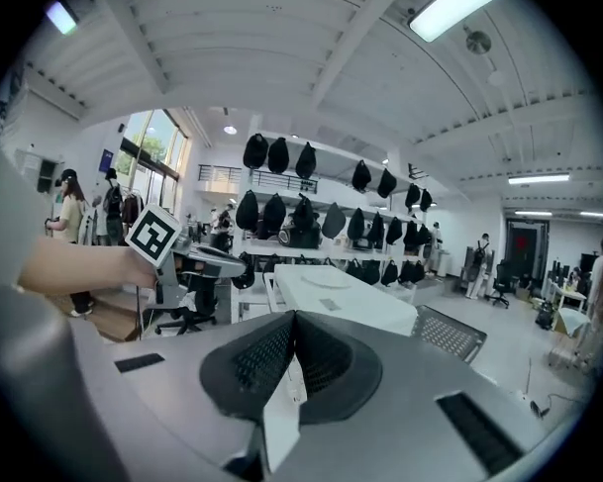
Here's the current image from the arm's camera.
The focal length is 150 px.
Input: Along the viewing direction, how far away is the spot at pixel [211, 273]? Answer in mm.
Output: About 209 mm
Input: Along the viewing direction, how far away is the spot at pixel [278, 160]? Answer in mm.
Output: About 977 mm
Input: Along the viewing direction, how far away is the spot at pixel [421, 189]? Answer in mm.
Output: About 1419 mm
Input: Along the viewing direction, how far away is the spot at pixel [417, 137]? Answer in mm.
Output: About 1821 mm
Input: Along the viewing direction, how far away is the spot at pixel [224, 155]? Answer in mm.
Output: About 5765 mm
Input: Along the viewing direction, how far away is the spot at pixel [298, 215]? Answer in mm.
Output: About 1055 mm
